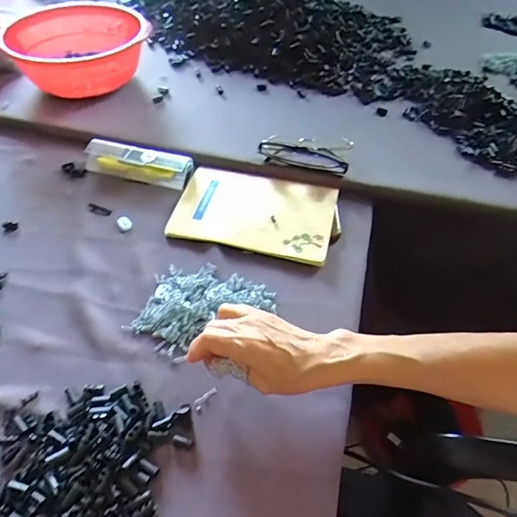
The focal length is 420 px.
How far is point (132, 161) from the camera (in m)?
0.59
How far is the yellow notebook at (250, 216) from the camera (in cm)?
56.2
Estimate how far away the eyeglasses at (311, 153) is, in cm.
61.1
